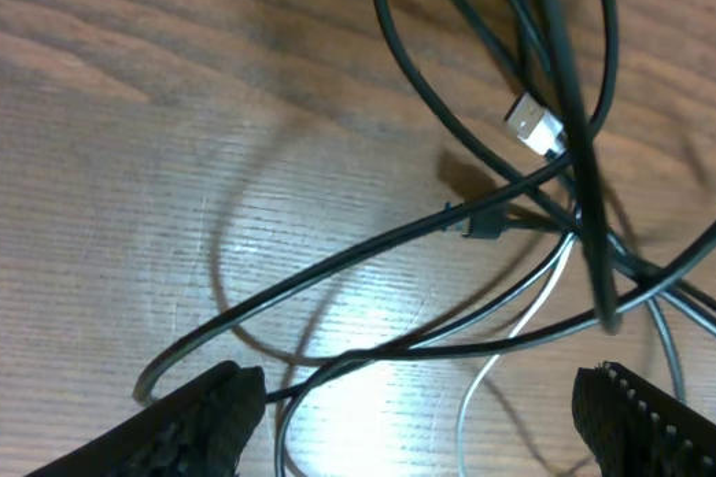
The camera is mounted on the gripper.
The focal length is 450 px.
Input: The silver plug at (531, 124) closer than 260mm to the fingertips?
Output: Yes
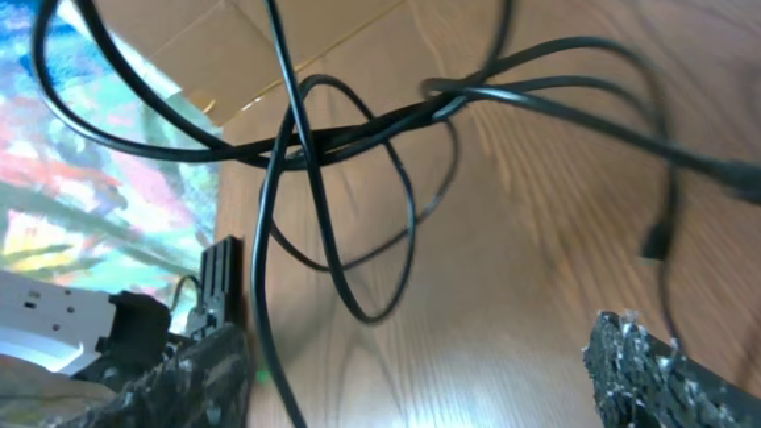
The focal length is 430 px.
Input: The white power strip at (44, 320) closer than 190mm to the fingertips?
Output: No
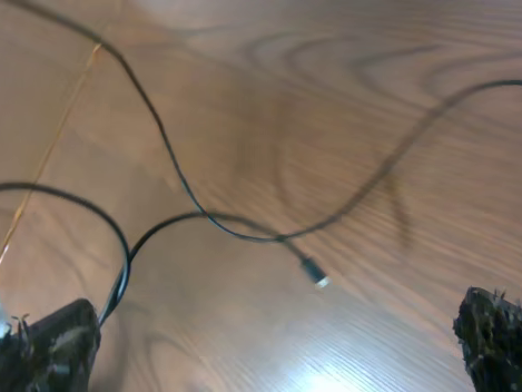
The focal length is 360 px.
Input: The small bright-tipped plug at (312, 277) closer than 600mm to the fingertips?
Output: Yes
